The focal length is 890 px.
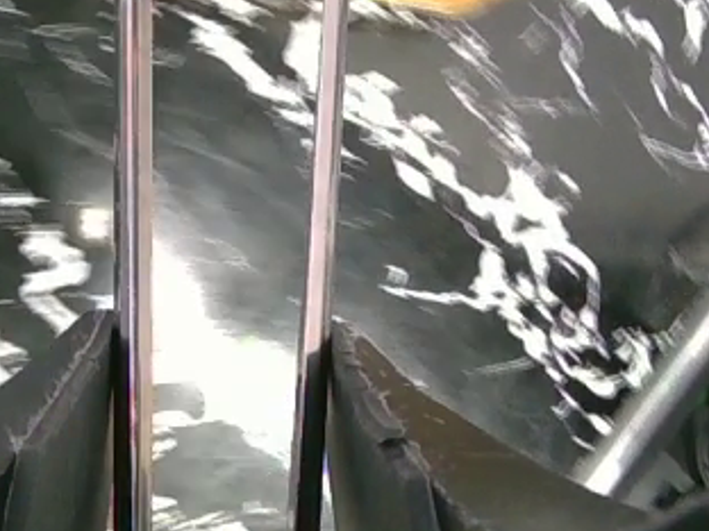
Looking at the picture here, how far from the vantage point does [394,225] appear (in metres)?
0.375

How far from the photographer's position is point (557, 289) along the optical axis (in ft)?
1.319

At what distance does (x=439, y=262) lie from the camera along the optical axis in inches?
15.06

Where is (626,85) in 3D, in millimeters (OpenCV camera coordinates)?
(119, -81, 409)

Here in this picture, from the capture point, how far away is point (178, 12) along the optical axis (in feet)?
1.116

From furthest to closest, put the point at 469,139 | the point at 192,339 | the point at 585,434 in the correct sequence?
1. the point at 585,434
2. the point at 469,139
3. the point at 192,339

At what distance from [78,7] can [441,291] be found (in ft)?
0.618

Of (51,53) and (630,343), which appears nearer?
(51,53)

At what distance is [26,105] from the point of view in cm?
32.2

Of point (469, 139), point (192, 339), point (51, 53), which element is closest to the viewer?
point (51, 53)

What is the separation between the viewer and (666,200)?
419 millimetres

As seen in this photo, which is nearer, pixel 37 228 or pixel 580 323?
pixel 37 228

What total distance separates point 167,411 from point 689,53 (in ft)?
0.927

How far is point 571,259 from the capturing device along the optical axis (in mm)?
404

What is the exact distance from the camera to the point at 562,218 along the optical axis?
1.317ft

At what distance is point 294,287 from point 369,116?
7.7 cm

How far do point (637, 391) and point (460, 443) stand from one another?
1.129ft

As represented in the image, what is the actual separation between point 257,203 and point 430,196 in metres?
0.075

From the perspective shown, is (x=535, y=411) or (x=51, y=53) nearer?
(x=51, y=53)

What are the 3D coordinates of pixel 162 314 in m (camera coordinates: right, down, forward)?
(-0.076, 0.019, 0.344)

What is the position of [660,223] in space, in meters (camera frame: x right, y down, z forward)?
(0.136, -0.019, 0.418)

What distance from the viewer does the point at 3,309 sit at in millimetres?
323

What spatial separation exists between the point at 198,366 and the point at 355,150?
0.357 feet
